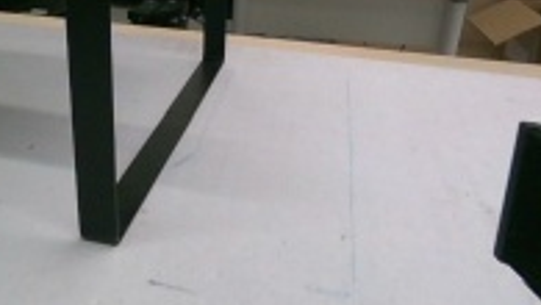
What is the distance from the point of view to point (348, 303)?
0.680ft

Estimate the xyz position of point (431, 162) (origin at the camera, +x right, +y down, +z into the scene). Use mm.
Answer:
(72, 4, 302)

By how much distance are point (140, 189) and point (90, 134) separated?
0.193 ft

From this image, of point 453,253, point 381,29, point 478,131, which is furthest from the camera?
point 381,29

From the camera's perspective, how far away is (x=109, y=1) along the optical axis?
17.4 centimetres

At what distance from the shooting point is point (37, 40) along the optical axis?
16.30 inches

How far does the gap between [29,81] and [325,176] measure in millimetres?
187

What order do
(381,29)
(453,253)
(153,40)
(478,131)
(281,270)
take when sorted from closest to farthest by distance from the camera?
1. (281,270)
2. (453,253)
3. (478,131)
4. (153,40)
5. (381,29)

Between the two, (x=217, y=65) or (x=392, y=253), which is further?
(x=217, y=65)

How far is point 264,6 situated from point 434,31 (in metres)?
0.47

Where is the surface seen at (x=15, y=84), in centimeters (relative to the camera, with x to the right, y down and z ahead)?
(-15.2, -4.0, 33.9)

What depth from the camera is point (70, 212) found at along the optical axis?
232 millimetres

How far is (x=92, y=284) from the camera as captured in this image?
7.77 inches

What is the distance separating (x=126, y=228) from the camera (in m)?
0.23

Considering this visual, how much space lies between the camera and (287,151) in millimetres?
297

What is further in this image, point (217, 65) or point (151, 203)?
point (217, 65)

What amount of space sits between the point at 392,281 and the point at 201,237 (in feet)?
0.22

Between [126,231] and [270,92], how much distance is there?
0.527ft

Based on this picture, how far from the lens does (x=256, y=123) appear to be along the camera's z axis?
1.060ft

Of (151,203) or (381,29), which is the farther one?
(381,29)

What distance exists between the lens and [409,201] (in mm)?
269

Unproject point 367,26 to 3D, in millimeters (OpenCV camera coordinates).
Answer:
(263, -358, 1758)

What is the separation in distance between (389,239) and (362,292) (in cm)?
3.5
